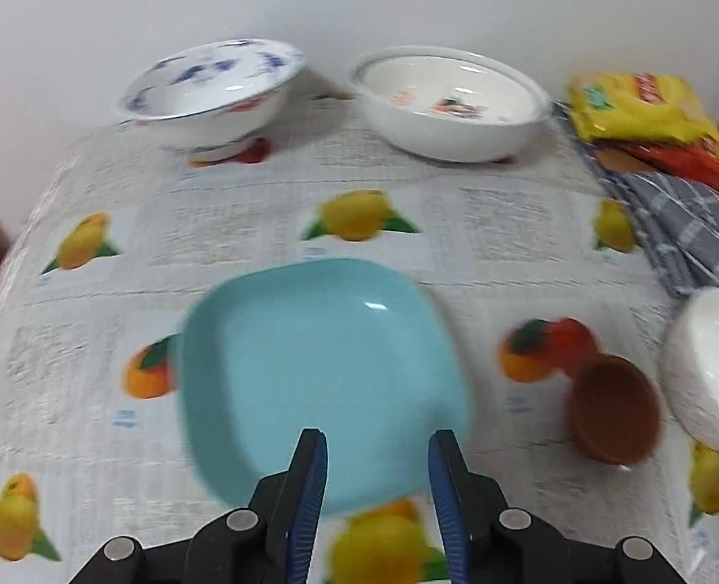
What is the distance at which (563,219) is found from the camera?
34.0 cm

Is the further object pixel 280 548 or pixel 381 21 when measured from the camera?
pixel 381 21

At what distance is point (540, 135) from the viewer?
43.3 cm

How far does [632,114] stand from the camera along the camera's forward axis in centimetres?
36.3

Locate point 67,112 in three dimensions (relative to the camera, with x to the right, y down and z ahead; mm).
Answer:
(-391, -254, 417)

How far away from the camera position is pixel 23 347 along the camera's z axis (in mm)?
249

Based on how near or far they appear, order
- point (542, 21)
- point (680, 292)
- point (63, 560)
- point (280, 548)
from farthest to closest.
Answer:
point (542, 21), point (680, 292), point (63, 560), point (280, 548)

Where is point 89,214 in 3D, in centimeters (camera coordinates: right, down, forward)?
(-26.1, -8.2, 33.7)

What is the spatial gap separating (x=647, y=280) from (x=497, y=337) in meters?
0.173

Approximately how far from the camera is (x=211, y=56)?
0.394 meters

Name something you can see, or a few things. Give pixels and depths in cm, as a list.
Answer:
- teal square plate [317,375]: 23.3 cm
- blue-patterned bowl [213,92]: 41.0 cm
- wide white bowl [452,105]: 43.0 cm

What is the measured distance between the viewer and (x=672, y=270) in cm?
28.5

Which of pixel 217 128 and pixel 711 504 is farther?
pixel 217 128

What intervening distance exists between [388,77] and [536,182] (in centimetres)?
19.4

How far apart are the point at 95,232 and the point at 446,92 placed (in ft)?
1.294

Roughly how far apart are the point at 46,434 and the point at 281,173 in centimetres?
28.9

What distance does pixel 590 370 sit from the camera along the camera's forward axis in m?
0.222

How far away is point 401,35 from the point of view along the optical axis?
41.6cm
